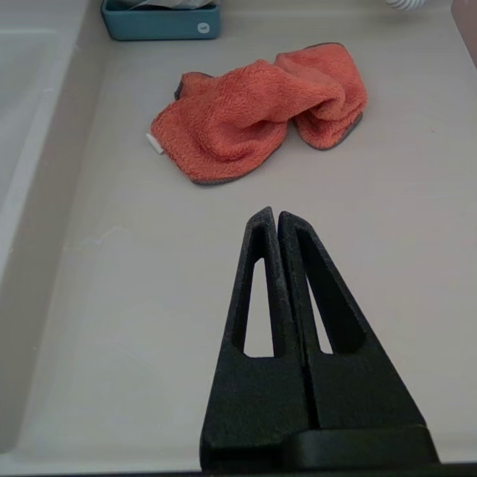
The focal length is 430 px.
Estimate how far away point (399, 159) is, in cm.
36.3
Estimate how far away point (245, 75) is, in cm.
31.3
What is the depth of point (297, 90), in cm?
32.5
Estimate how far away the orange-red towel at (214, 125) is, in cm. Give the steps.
True size ≈ 11.1 cm
Endpoints: (173, 160), (283, 69)
Size in pixels = √((283 − 173)² + (160 − 69)²) = 143 px
Distance from the camera = focal length × true size ÷ size in pixels = 430 × 11.1 ÷ 143 = 33.4 cm
